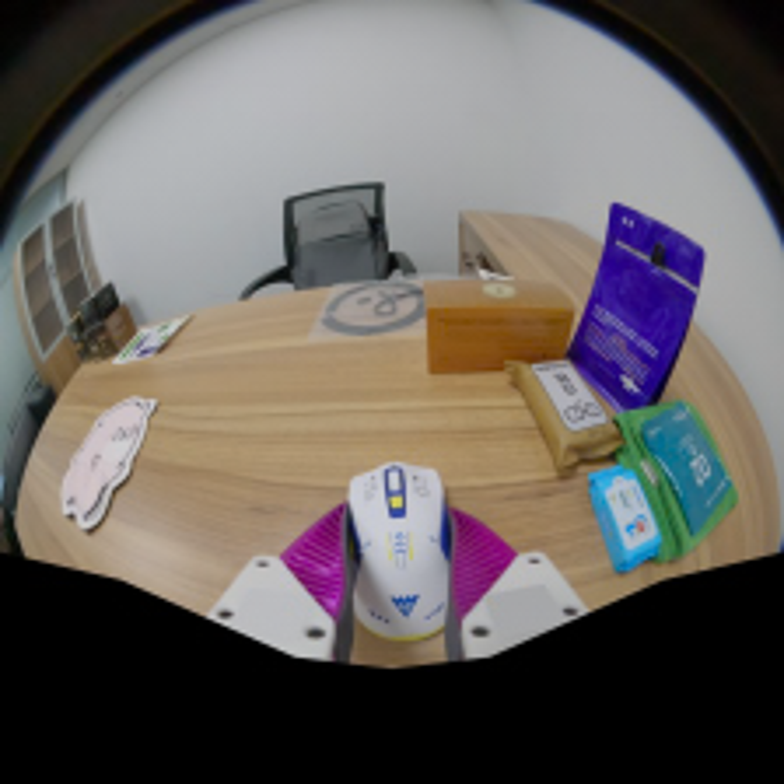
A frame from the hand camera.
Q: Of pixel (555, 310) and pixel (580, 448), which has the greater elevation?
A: Pixel (555, 310)
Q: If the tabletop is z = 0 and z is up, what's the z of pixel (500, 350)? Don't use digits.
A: Three centimetres
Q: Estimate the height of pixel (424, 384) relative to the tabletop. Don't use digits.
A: Zero centimetres
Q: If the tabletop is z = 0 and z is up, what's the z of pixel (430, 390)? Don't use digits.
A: Zero centimetres
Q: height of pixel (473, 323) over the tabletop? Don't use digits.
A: Six centimetres
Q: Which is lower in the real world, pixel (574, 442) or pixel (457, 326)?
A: Pixel (574, 442)
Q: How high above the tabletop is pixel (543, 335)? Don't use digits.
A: Four centimetres
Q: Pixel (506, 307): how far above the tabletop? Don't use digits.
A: Seven centimetres
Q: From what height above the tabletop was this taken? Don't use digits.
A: Twenty centimetres
